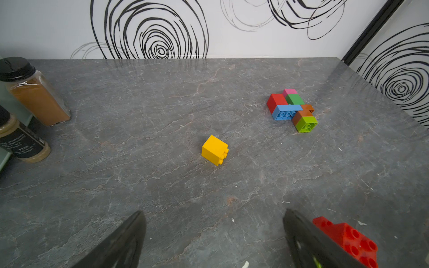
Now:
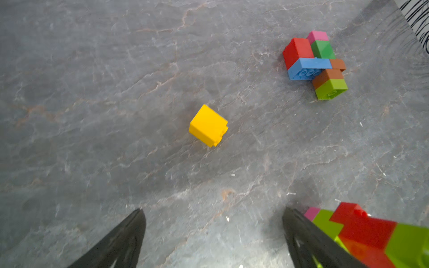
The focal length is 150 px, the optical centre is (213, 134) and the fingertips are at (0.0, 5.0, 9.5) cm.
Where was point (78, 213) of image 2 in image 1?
[123, 209]
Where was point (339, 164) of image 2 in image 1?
[325, 179]
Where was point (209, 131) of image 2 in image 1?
[215, 150]
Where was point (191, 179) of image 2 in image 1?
[203, 188]
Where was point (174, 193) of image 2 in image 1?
[190, 198]
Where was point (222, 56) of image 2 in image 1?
[223, 108]
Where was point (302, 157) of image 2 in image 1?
[291, 174]
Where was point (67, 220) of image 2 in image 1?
[115, 214]
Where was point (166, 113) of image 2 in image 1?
[186, 143]
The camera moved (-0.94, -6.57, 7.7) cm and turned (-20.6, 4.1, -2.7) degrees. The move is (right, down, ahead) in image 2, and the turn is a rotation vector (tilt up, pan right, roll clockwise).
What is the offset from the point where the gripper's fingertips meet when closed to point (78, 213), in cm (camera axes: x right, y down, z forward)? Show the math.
Match in image 1: (123, 209)
Lens distortion: small
With the camera's turn undone = (123, 209) rotated by (20.6, -4.1, 2.7) degrees = (116, 147)
Shift in y = 147 − 213 = -66 px
Pixels from centre = 147 − 134 = 13 px
Depth = (focal length × move down − pixels from centre × move ahead) ÷ shift = (150 × (-6.57) − 13 × 7.7) ÷ (-66) = (-985.5 − 100.1) ÷ (-66) = -1085.6 ÷ (-66) = 16.4 cm
Right of the camera ≈ -14.8 cm
Down from the camera ≈ 8.1 cm
From the fingertips = (right, down, depth) − fingertips = (-14.8, 8.1, 16.4) − (0.0, 5.0, 9.5) = (-14.8, 3.1, 6.9) cm
Between the fingers? no
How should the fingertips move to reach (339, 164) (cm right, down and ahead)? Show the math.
Match in image 1: (325, 179)
Lens distortion: small
With the camera's turn undone = (325, 179) rotated by (20.6, -4.1, 2.7) degrees = (304, 127)
Shift in y = 127 − 164 = -37 px
Pixels from centre = 127 − 134 = -7 px
Depth = (focal length × move down − pixels from centre × move ahead) ÷ shift = (150 × (-6.57) − (-7) × 7.7) ÷ (-37) = (-985.5 − (-53.9)) ÷ (-37) = -931.6 ÷ (-37) = 25.2 cm
Right of the camera ≈ 21.2 cm
Down from the camera ≈ 4.7 cm
From the fingertips = (right, down, depth) − fingertips = (21.2, 4.7, 25.2) − (0.0, 5.0, 9.5) = (21.2, -0.3, 15.7) cm
Between the fingers? no
